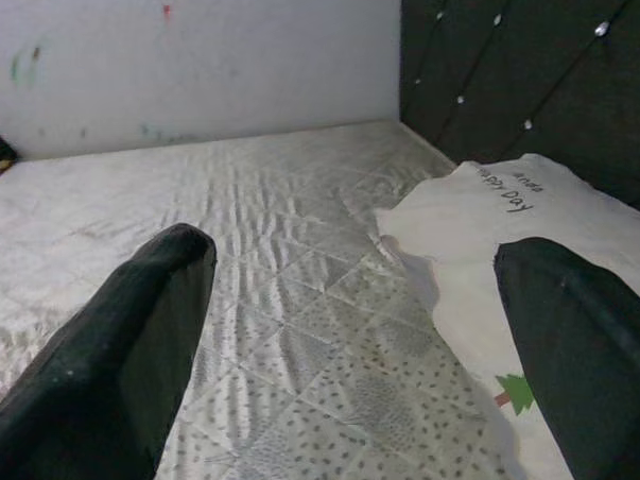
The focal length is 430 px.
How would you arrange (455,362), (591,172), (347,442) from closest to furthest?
(347,442), (455,362), (591,172)

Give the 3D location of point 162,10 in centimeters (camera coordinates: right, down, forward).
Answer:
(-45.3, -66.3, 122.6)

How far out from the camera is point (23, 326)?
26.86 inches

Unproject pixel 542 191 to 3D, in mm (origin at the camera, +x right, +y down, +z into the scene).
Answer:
(312, -68, 599)

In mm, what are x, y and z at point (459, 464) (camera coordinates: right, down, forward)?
(146, 236, 457)

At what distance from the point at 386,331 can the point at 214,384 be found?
0.815 ft

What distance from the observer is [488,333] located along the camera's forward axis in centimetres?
47.2

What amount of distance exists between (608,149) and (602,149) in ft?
0.037

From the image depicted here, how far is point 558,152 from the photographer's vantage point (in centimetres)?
74.7

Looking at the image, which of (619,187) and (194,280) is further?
(619,187)

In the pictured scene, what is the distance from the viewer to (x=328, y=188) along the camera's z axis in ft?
3.431

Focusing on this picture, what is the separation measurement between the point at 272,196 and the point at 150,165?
1.500 feet

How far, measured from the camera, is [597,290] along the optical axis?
0.073 meters

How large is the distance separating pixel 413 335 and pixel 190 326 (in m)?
0.569

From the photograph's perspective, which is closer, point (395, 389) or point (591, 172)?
point (395, 389)

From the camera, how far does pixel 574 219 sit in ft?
1.738

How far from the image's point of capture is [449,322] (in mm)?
537

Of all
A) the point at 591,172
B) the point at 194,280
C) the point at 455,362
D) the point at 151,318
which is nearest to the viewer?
the point at 151,318

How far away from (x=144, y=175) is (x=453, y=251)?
919 mm

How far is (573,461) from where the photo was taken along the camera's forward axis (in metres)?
0.078

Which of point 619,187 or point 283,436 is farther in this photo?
point 619,187

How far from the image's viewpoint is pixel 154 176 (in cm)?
117.6

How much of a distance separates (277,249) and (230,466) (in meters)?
0.429
